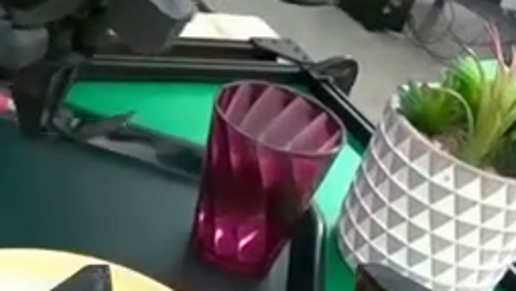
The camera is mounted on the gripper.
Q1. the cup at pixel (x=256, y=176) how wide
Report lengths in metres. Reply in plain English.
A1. Something like 0.074 m.

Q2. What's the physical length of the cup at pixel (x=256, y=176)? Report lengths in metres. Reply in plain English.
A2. 0.136 m or so.

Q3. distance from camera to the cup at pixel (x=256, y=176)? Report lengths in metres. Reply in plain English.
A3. That's 0.415 m.

